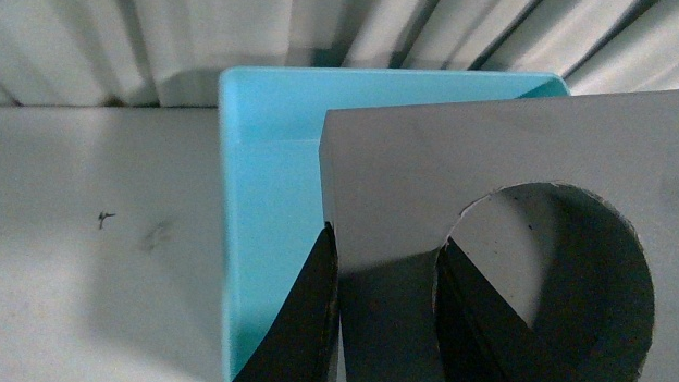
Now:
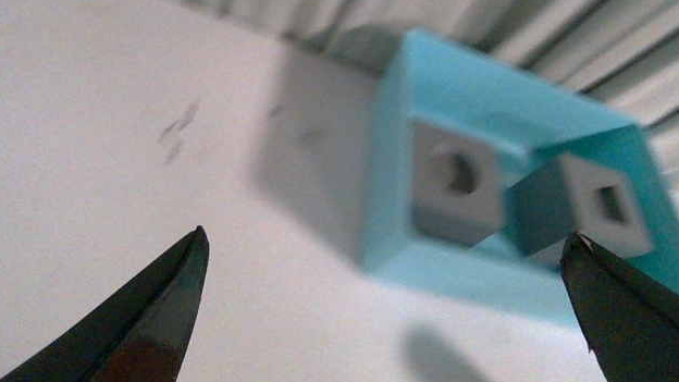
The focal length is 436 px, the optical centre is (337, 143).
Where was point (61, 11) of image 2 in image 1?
out of view
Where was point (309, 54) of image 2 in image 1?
[144, 116]
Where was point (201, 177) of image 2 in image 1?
[15, 350]
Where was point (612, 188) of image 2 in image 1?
[534, 182]
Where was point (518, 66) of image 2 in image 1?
[393, 55]
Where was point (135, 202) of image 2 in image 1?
out of view
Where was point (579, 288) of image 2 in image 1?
on the gripper
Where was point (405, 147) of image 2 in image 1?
[226, 263]
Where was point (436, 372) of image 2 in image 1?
out of view
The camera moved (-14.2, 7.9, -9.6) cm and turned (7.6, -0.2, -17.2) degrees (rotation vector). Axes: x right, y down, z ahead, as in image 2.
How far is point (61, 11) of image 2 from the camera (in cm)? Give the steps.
Match in image 1: out of view, so can't triangulate
Depth ≈ 41.6 cm
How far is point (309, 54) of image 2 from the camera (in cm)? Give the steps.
Match in image 1: (144, 116)
Lens distortion: small
Without the rotation = (144, 116) rotated by (-7.6, 0.2, 17.2) degrees = (155, 118)
Shift in x = 155 − 309 = -154 px
Pixels from centre = 155 − 337 = -182 px
Depth = (focal length × move right − pixels from centre × move ahead) ÷ shift = (436 × (-14.2) − (-182) × (-9.6)) ÷ (-154) = (-6191.2 − 1747.2) ÷ (-154) = -7938.4 ÷ (-154) = 51.5 cm
